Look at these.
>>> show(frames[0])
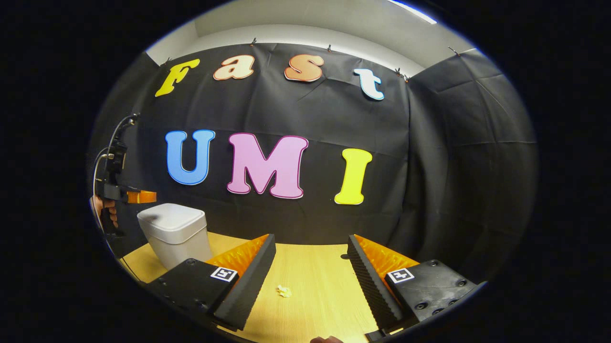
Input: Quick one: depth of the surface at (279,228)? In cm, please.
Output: 74.8 centimeters
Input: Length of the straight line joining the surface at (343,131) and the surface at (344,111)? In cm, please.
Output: 13.1 centimeters
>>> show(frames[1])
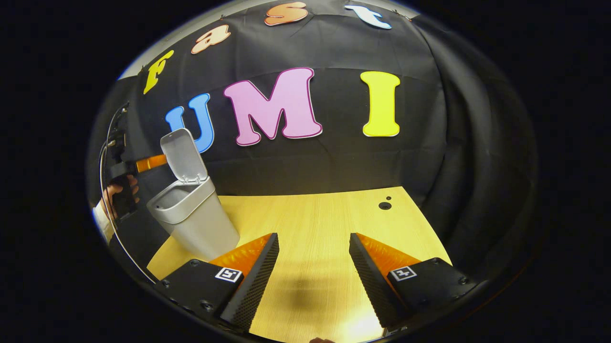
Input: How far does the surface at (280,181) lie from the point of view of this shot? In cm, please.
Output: 71.0 centimeters
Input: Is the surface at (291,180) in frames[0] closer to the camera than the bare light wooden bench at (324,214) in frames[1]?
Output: no
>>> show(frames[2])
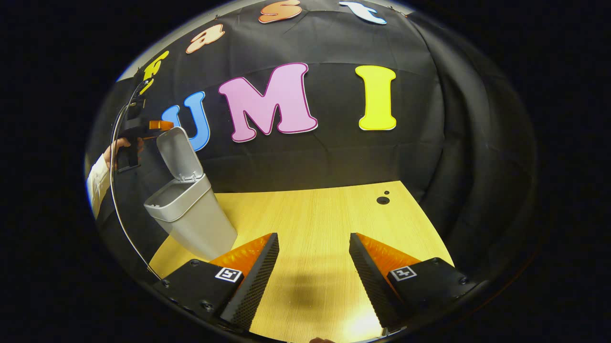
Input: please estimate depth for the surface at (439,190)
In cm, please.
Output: 58.8 centimeters
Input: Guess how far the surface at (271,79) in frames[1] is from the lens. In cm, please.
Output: 46.0 centimeters
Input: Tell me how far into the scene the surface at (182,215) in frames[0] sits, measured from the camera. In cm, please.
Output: 36.4 centimeters
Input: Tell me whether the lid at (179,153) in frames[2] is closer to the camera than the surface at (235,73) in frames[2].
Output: yes
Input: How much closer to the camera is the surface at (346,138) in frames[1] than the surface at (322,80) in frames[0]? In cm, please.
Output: 12.9 centimeters
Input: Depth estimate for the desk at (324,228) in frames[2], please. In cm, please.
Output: 50.4 centimeters
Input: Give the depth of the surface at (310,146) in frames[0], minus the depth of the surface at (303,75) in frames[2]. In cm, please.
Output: 25.8 centimeters
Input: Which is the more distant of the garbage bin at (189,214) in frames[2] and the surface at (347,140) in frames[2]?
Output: the surface at (347,140) in frames[2]
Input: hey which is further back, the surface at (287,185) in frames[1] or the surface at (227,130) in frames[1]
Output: the surface at (287,185) in frames[1]
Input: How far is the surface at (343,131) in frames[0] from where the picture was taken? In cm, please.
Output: 73.5 centimeters
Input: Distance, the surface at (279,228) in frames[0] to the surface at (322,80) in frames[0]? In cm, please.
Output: 95.3 centimeters
